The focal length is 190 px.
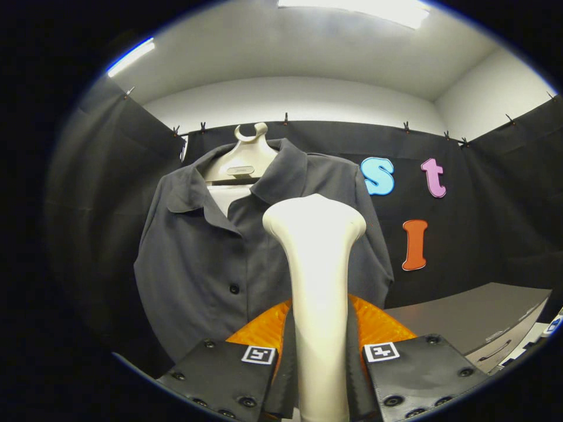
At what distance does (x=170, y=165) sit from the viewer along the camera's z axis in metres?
1.112

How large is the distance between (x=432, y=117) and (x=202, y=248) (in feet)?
8.556

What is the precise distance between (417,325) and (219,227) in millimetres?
477

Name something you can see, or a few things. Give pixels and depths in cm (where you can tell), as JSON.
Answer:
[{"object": "cream-white garment steamer", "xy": [316, 275], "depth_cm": 11.2}, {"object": "grey table", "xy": [469, 316]}, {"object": "dark grey buttoned shirt", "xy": [217, 258], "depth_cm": 28.1}, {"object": "pale hanger", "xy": [243, 158]}]

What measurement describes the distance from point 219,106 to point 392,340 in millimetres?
2071

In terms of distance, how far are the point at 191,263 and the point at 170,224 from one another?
0.292ft

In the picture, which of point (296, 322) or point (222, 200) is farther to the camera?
point (222, 200)

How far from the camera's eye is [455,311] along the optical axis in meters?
0.272

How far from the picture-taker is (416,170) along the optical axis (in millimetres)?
981

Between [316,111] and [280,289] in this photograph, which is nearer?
[280,289]

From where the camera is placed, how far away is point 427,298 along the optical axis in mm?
796

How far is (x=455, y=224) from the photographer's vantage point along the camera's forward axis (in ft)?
2.822

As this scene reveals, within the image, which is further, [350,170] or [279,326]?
[350,170]

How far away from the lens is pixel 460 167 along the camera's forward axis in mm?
940

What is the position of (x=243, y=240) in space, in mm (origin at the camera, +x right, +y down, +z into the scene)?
(-58, 50, 283)

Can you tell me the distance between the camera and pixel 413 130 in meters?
1.077

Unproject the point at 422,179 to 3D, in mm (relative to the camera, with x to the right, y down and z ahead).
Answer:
(874, -245, 961)

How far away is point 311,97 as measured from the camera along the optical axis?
1.594m
